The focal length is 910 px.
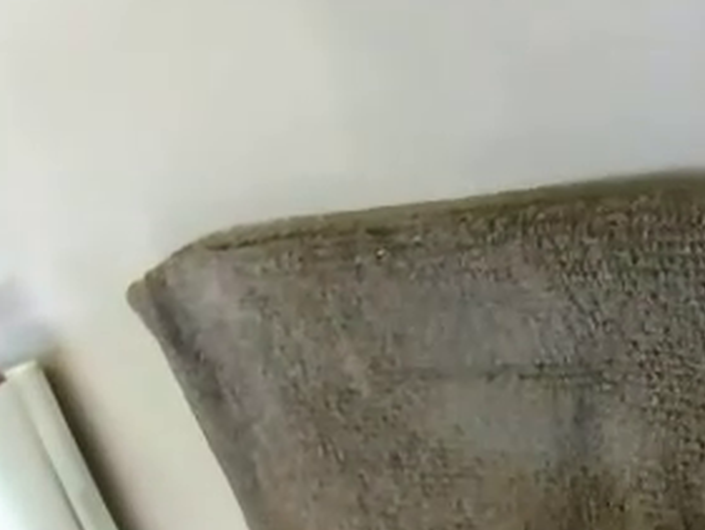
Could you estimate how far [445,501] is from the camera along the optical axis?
0.164 m

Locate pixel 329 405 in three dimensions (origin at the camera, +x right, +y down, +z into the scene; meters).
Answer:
(-0.005, 0.027, 0.177)

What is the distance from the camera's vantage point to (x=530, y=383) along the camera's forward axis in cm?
14.3

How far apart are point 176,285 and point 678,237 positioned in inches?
4.43

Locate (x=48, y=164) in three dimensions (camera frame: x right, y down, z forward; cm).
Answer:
(-7.9, -2.8, 23.1)

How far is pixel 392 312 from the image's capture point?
15.8cm

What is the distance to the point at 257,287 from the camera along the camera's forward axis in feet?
0.588

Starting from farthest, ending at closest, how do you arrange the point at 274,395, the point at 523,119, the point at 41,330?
the point at 41,330 → the point at 274,395 → the point at 523,119

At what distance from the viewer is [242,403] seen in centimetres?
19.5

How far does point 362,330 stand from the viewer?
6.49 inches

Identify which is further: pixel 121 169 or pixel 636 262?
pixel 121 169

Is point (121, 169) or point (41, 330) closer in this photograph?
point (121, 169)

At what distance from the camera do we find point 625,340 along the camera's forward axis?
128 millimetres

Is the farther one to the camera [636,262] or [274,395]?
[274,395]

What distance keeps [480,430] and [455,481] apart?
14mm

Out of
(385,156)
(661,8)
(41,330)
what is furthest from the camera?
(41,330)

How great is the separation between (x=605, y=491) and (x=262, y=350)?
0.251 ft

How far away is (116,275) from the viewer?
8.93 inches

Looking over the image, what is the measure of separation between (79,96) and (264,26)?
0.222 ft

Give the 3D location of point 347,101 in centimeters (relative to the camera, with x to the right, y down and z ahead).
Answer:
(-0.1, -2.8, 15.8)

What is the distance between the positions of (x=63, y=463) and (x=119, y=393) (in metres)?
0.035

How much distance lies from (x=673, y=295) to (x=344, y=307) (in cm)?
6.4

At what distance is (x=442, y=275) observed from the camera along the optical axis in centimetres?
14.8
